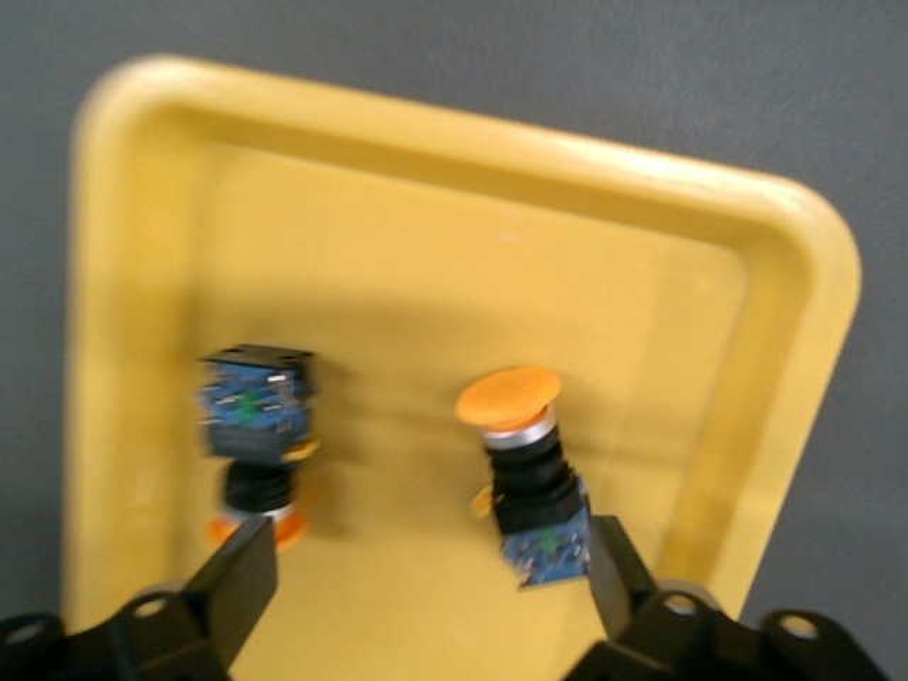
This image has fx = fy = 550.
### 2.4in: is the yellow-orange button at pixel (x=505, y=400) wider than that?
no

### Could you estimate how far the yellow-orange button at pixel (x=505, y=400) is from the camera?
roughly 7.7in

